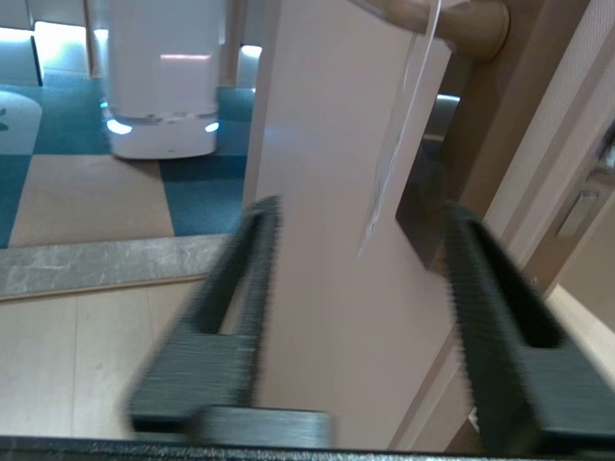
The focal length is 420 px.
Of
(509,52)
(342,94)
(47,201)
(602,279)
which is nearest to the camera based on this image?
(509,52)

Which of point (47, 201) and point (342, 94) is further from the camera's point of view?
point (47, 201)

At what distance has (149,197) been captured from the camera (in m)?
1.760

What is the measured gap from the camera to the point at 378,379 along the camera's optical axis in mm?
427

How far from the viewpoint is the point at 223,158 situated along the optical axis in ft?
6.924

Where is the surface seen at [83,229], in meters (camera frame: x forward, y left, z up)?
(1.542, 0.800, 0.002)

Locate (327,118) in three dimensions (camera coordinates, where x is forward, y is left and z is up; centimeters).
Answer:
(59.9, -2.8, 15.8)

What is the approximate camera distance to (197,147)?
2060mm

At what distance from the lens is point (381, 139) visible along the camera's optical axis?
43.4 cm

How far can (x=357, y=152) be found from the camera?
0.494 metres

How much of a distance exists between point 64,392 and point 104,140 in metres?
1.358

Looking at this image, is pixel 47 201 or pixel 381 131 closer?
pixel 381 131

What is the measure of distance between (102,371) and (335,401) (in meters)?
0.816

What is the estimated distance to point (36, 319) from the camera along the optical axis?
4.008 feet

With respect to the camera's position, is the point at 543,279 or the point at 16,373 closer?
the point at 543,279

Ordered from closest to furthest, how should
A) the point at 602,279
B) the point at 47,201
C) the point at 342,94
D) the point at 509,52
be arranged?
1. the point at 509,52
2. the point at 342,94
3. the point at 602,279
4. the point at 47,201

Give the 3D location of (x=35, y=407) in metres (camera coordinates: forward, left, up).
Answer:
(1.027, 0.648, -0.422)

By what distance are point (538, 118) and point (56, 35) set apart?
9.711 feet

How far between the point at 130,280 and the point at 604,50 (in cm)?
138.7

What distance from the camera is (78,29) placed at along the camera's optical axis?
2537 mm

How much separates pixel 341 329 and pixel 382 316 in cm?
13.1

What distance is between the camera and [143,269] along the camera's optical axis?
1413 mm

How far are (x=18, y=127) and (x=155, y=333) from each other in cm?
146.7
